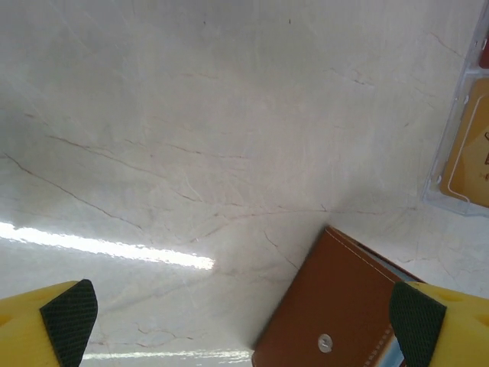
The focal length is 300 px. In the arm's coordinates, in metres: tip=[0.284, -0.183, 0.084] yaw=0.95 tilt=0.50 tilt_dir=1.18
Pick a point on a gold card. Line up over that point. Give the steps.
Gold card: pixel (466, 175)
Spot straight below the gripper: (176, 215)
Offset right in the image ~ 0.214 m
Offset up in the image ~ -0.005 m (measured parallel to the ground, though from here the point appears above the landing spot)
Image right, in the arm's axes = (cos(yaw), sin(yaw)) = (cos(0.95), sin(0.95)) = (0.582, 0.813)
Image up, in the arm's axes = (-sin(yaw), cos(yaw)) = (-0.813, 0.582)
Move = offset right * image right + offset up * image up = 0.214 * (0.582, 0.813) + (-0.005) * (-0.813, 0.582) = (0.129, 0.171) m
Goal = tip + move = (0.284, -0.183) + (0.129, 0.171) = (0.413, -0.012) m
Distance to move = sqrt(0.129**2 + 0.171**2) = 0.214 m
Already lined up (within 0.02 m)? 0.214 >= 0.02, so no
